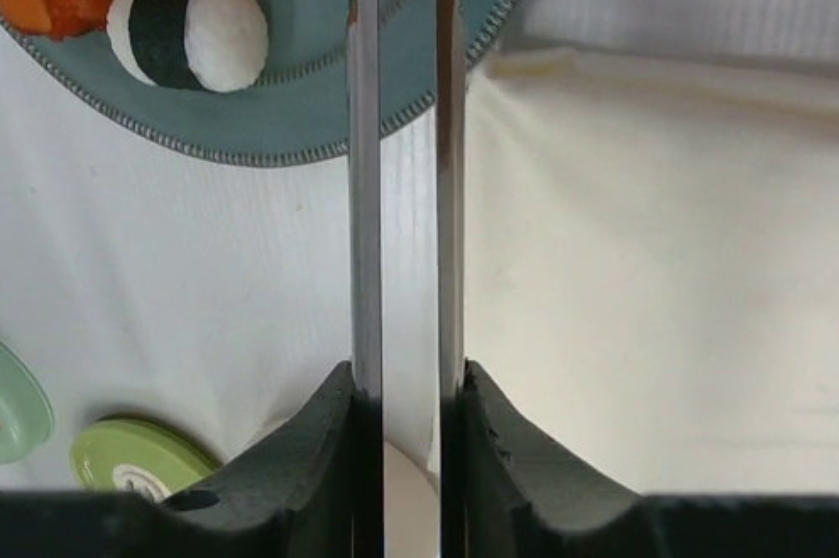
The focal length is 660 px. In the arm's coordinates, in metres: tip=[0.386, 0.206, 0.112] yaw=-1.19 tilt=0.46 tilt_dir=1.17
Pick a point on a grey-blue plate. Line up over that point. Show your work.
Grey-blue plate: pixel (301, 97)
Spot straight below the gripper: (494, 216)
Offset right in the image ~ -0.067 m
Offset up in the image ~ 0.032 m
Image right, in the arm's axes = (cos(yaw), sin(yaw)) = (cos(-1.19), sin(-1.19)) = (0.372, -0.928)
Image up, in the arm's axes = (-sin(yaw), cos(yaw)) = (0.928, 0.372)
Move = offset right * image right + offset up * image up = -0.067 * (0.372, -0.928) + 0.032 * (0.928, 0.372) = (0.005, 0.074) m
Goal = tip + move = (0.386, 0.206) + (0.005, 0.074) = (0.391, 0.280) m
Distance to move = sqrt(0.005**2 + 0.074**2) = 0.074 m
Lined up already (within 0.02 m)? 0.074 >= 0.02, so no
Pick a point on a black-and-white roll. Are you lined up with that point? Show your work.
Black-and-white roll: pixel (190, 38)
Spot straight below the gripper: (494, 216)
Offset right in the image ~ -0.089 m
Offset up in the image ~ 0.054 m
Image right, in the arm's axes = (cos(yaw), sin(yaw)) = (cos(-1.19), sin(-1.19)) = (0.372, -0.928)
Image up, in the arm's axes = (-sin(yaw), cos(yaw)) = (0.928, 0.372)
Move = offset right * image right + offset up * image up = -0.089 * (0.372, -0.928) + 0.054 * (0.928, 0.372) = (0.017, 0.103) m
Goal = tip + move = (0.386, 0.206) + (0.017, 0.103) = (0.403, 0.309) m
Distance to move = sqrt(0.017**2 + 0.103**2) = 0.104 m
Lined up (within 0.02 m)? 0.104 >= 0.02, so no
